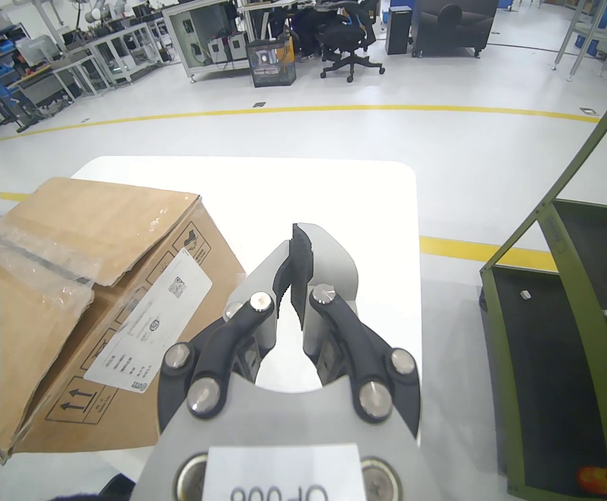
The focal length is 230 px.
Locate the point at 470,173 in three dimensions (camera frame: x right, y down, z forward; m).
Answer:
(1.036, -0.397, 1.291)

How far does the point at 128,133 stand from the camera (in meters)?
2.37

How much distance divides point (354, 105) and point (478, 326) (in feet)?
6.47

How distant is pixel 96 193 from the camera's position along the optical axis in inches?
10.63

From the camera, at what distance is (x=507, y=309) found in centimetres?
69.8

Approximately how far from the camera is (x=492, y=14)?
7.020ft

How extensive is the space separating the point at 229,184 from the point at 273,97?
230.5 cm

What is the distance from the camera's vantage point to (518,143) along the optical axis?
1408mm

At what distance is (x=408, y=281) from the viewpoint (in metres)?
0.32

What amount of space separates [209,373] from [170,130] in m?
2.75

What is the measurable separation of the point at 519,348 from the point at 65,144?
4.18 meters

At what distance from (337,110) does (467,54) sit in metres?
2.11

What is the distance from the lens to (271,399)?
2.30 inches

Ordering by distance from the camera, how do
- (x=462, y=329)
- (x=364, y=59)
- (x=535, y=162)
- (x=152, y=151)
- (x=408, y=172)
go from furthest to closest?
(x=364, y=59), (x=152, y=151), (x=535, y=162), (x=462, y=329), (x=408, y=172)

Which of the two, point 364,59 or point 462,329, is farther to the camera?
point 364,59

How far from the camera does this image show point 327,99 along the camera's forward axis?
215.0 cm

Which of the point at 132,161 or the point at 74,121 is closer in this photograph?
the point at 132,161

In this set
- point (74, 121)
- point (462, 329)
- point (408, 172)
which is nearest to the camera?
point (408, 172)

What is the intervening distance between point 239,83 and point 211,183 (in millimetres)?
2950

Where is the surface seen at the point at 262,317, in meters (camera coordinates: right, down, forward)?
(-0.012, 0.028, 0.081)

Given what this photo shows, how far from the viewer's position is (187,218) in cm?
22.5

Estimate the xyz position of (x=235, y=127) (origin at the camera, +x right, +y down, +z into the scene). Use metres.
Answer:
(-0.554, -1.036, 2.062)
